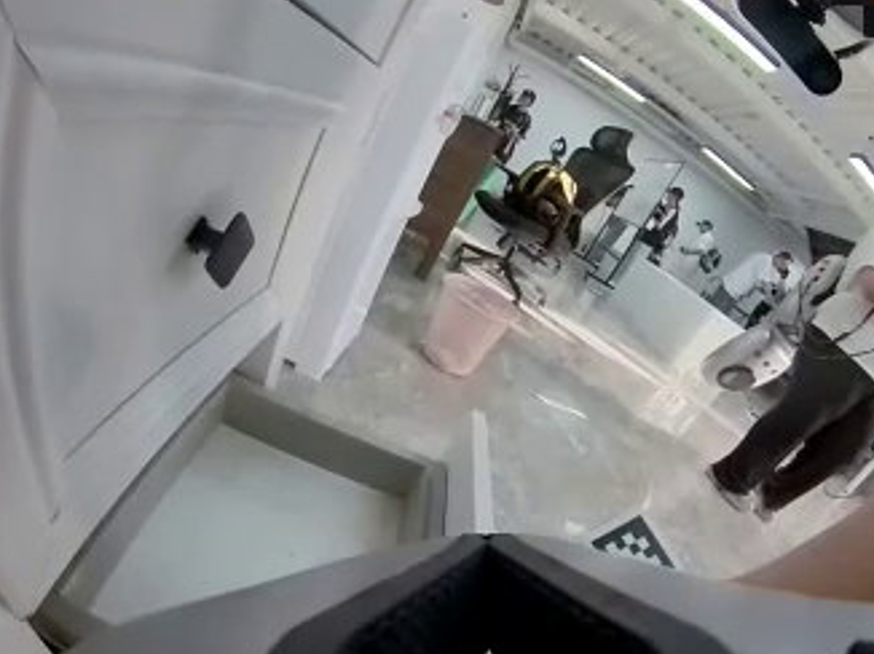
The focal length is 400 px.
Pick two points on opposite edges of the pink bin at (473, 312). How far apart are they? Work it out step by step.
Physical size ≈ 32.7 cm
Opposite edges: (443, 369), (485, 285)
Size in the image = sqrt((485 - 443)^2 + (369 - 285)^2) = 94 px
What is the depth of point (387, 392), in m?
1.075
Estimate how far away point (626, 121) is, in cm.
543.8
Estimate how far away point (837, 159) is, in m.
3.805
